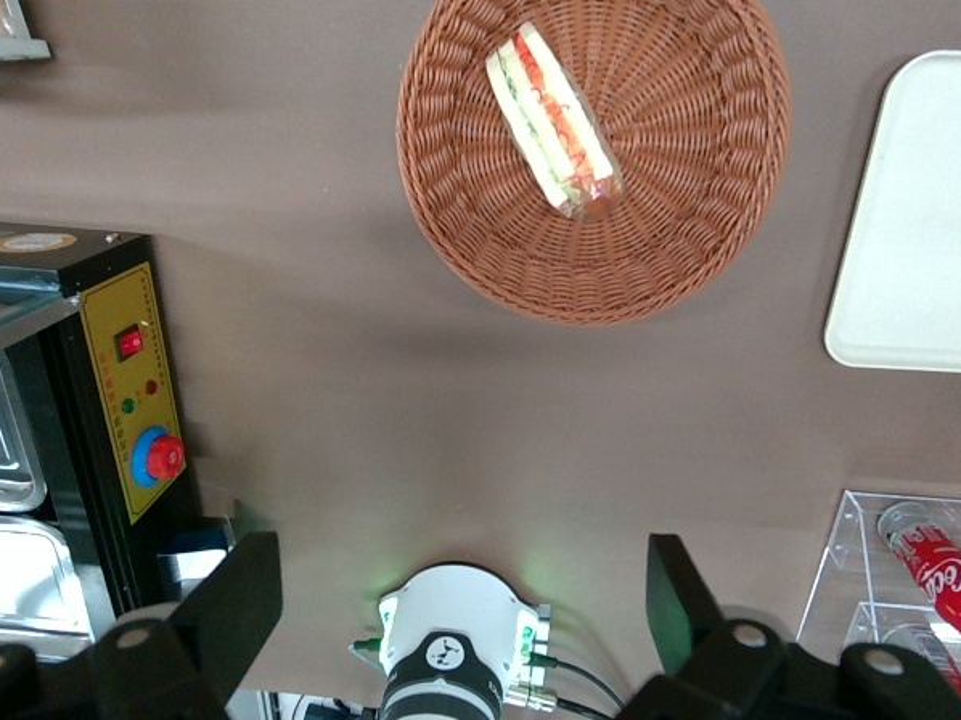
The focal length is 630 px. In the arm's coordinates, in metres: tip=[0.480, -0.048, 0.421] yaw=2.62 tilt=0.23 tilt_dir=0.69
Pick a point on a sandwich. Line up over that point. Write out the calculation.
Sandwich: pixel (555, 119)
Going straight down, the gripper lands at: (536, 229)
Gap right in the image ≈ 0.017 m
Gap up in the image ≈ 0.093 m
Image right, in the arm's axes = (cos(yaw), sin(yaw)) = (cos(2.62), sin(2.62)) = (-0.867, 0.498)
Image up, in the arm's axes = (-sin(yaw), cos(yaw)) = (-0.498, -0.867)
Move = gap right × image right + gap up × image up = 0.017 × (-0.867, 0.498) + 0.093 × (-0.498, -0.867) = (-0.061, -0.072) m
New position = tip + move = (0.480, -0.048) + (-0.061, -0.072) = (0.419, -0.120) m
Distance to move = √((-0.061)² + (-0.072)²) = 0.094 m
Lined up already (within 0.02 m)? 0.094 ≥ 0.02, so no
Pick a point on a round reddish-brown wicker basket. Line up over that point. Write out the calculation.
Round reddish-brown wicker basket: pixel (704, 190)
Going straight down, the gripper lands at: (536, 229)
Gap right in the image ≈ 0.140 m
Gap up in the image ≈ 0.034 m
Image right, in the arm's axes = (cos(yaw), sin(yaw)) = (cos(2.62), sin(2.62)) = (-0.867, 0.498)
Image up, in the arm's axes = (-sin(yaw), cos(yaw)) = (-0.498, -0.867)
Move = gap right × image right + gap up × image up = 0.140 × (-0.867, 0.498) + 0.034 × (-0.498, -0.867) = (-0.138, 0.040) m
New position = tip + move = (0.480, -0.048) + (-0.138, 0.040) = (0.342, -0.008) m
Distance to move = √((-0.138)² + 0.040²) = 0.144 m
Lined up already (within 0.02 m)? 0.144 ≥ 0.02, so no
